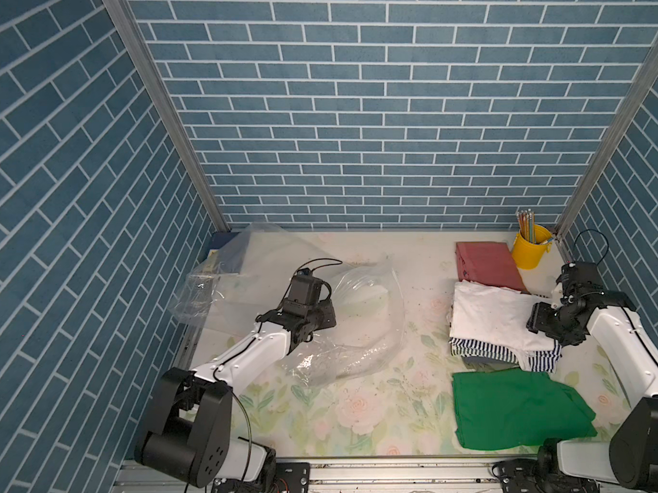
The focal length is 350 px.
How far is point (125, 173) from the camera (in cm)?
78.4
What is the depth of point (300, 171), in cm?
108.6
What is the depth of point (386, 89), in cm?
89.2
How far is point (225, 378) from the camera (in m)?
0.469
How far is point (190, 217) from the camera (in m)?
1.054
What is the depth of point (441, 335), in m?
0.981
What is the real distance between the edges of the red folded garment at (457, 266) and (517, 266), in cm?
20.4
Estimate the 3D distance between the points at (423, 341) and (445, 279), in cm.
24.3
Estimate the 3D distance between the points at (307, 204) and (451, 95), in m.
0.562
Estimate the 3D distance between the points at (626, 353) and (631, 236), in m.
0.567
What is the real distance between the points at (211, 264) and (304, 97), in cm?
58.9
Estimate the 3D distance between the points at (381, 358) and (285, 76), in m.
0.748
